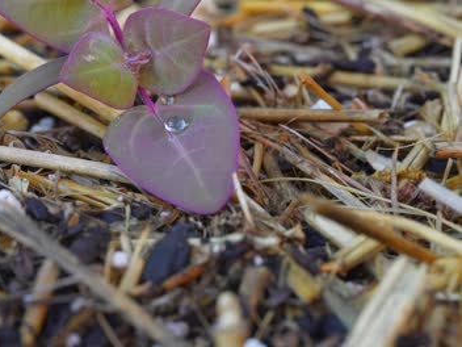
In this image, the depth of the purple leaf at x=181, y=147 is roughly twenty-two centimetres.
The distance from the camera to the purple stem at x=150, y=104 comes out to twenty-three centimetres.
